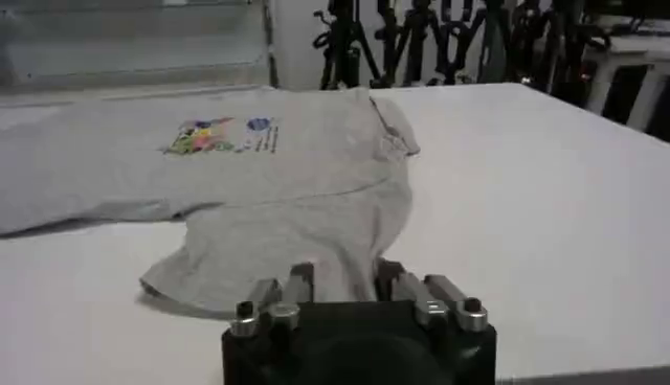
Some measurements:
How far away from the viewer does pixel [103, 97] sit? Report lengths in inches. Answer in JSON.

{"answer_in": 38.9}

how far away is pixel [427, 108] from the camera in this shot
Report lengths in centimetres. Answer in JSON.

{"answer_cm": 56.0}

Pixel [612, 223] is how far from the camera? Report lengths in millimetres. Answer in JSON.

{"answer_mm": 272}

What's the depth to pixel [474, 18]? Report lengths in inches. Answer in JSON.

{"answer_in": 49.6}

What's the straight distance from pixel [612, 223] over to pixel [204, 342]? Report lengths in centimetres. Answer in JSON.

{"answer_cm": 30.8}

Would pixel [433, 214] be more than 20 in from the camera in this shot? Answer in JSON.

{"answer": false}

